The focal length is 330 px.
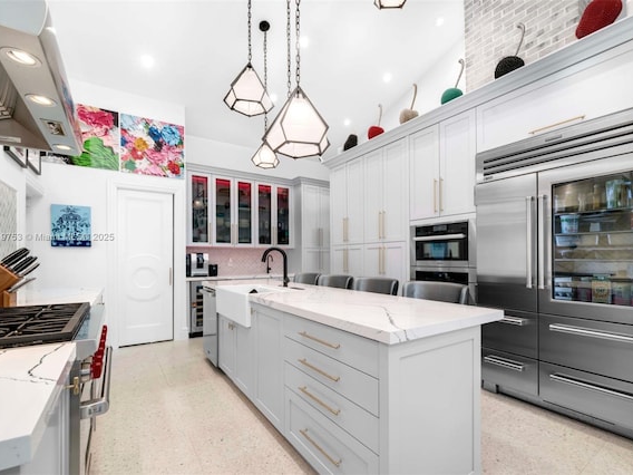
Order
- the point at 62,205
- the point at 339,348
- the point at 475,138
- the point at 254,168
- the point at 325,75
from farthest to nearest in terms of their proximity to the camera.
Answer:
the point at 254,168 > the point at 325,75 > the point at 62,205 > the point at 475,138 > the point at 339,348

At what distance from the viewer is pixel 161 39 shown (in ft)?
12.2

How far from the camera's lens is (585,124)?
217cm

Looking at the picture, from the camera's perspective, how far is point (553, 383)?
228cm

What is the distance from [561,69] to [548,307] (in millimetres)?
1743

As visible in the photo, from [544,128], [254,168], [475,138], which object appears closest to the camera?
[544,128]

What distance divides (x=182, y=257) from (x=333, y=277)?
2.35 metres

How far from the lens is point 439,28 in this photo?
13.2 ft

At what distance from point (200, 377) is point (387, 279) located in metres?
1.98

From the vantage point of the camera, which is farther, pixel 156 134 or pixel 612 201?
pixel 156 134

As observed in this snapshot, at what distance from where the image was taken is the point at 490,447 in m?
1.93

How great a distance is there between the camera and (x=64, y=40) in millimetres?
3582

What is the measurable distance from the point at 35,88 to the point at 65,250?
3.38m

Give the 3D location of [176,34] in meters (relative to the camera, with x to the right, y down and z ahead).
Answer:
(-1.54, -2.24, 3.69)

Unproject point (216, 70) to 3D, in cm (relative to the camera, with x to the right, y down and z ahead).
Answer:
(-125, -210, 421)

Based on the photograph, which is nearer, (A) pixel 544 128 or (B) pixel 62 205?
(A) pixel 544 128

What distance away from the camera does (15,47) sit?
3.14 ft

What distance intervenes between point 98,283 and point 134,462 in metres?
2.78

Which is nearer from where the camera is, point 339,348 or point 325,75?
point 339,348

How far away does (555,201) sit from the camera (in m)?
2.34

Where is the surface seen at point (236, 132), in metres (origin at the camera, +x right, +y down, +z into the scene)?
(-1.28, -1.70, 5.38)

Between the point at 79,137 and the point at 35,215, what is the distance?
108 inches

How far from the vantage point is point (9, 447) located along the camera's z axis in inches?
19.2
